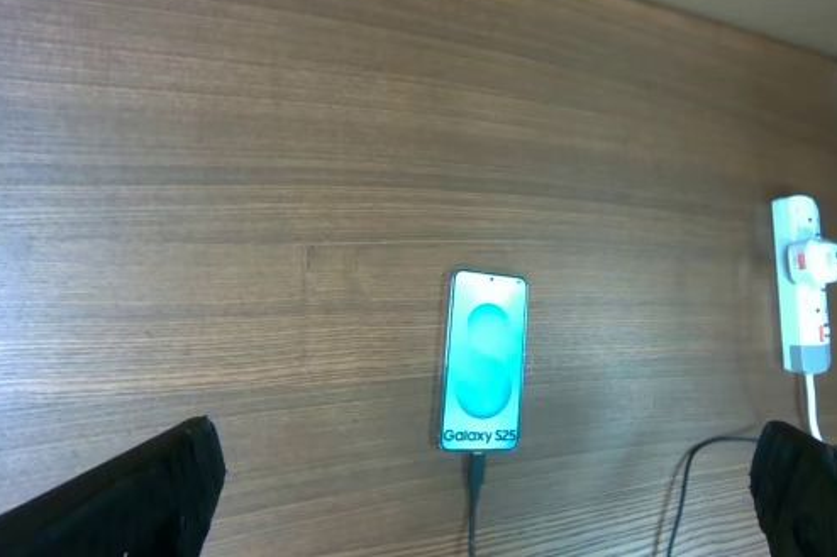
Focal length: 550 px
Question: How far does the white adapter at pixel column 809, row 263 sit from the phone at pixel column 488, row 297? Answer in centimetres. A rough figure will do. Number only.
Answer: 37

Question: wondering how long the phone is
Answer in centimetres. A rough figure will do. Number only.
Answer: 14

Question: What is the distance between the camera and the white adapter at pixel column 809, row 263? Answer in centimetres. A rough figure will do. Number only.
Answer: 60

